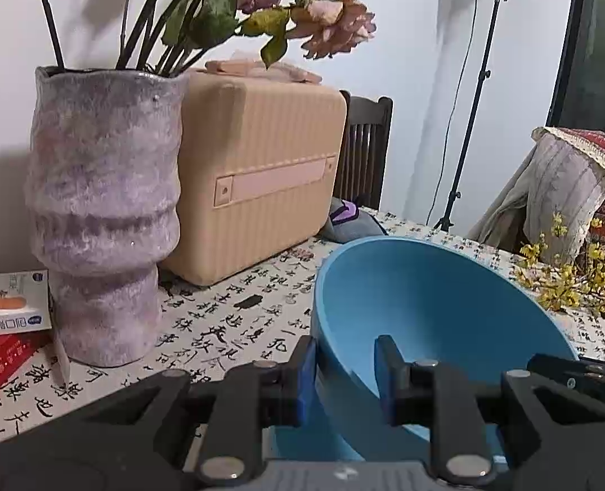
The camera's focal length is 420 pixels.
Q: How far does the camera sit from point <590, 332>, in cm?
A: 52.4 cm.
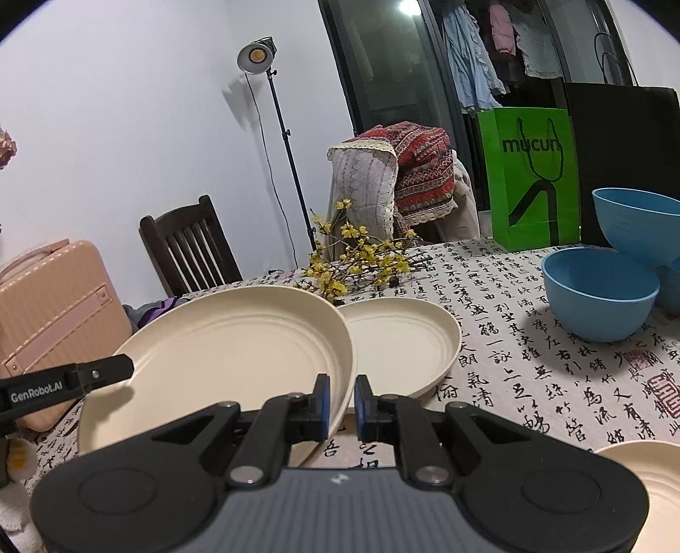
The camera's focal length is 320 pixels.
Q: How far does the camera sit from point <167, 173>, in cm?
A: 94.0 cm.
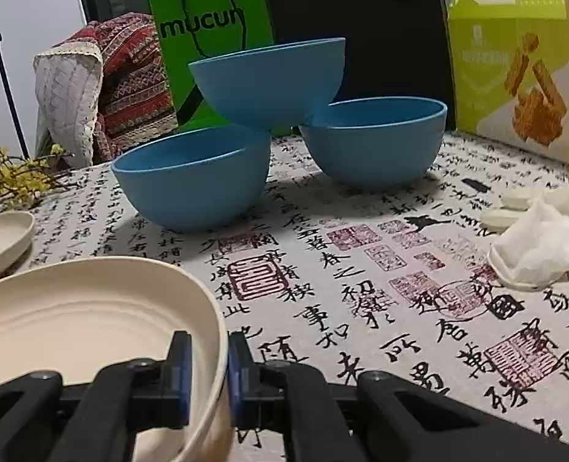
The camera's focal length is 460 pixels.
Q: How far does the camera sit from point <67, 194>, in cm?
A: 62.0 cm.
